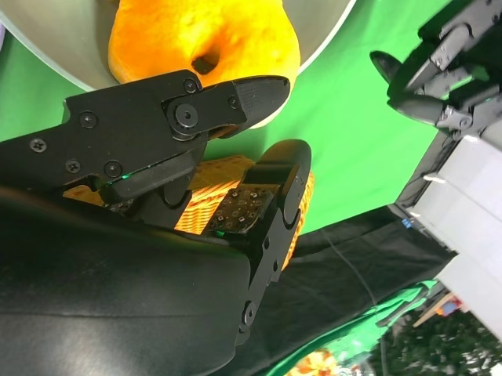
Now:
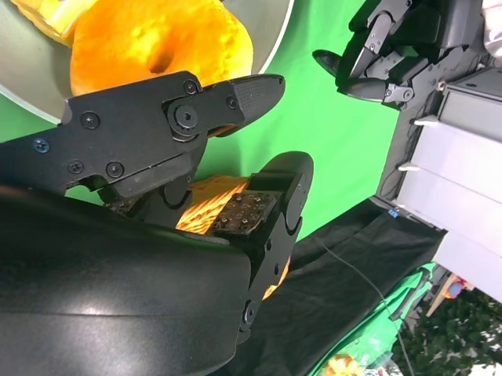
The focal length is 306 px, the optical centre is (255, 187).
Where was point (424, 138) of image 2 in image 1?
[459, 151]
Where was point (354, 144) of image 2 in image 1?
[386, 150]
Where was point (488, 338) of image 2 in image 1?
[468, 361]
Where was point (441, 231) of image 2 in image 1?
[451, 252]
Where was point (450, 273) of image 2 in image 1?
[448, 292]
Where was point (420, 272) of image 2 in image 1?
[419, 288]
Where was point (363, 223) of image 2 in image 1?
[373, 226]
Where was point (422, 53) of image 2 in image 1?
[494, 78]
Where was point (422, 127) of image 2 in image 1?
[460, 140]
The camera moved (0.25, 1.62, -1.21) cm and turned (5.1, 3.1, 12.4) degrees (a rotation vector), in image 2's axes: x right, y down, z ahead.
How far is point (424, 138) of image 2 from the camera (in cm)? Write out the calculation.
Same point in image 1: (459, 151)
Lens distortion: small
Corrected for the turn = (459, 151) rotated by (-5.1, -3.1, -12.4) degrees = (425, 140)
Shift in y = 140 - 138 = 2 px, too small to triangulate
Depth ≈ 234.1 cm
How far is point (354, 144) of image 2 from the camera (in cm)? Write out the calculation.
Same point in image 1: (386, 150)
Lens distortion: small
Corrected for the turn = (386, 150) rotated by (-5.1, -3.1, -12.4) degrees = (358, 153)
Shift in y = 153 - 144 = 9 px, too small to triangulate
Depth ≈ 54.1 cm
